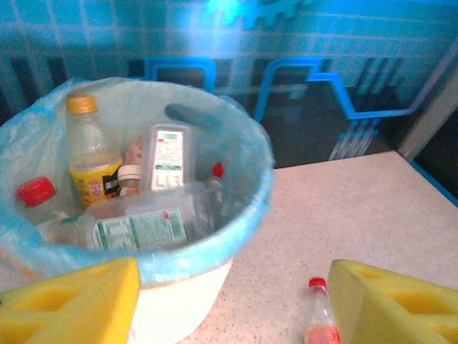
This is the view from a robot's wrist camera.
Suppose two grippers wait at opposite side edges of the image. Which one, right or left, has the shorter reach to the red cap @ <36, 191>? left
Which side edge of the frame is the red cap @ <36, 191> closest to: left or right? left
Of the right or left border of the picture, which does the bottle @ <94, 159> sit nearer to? left
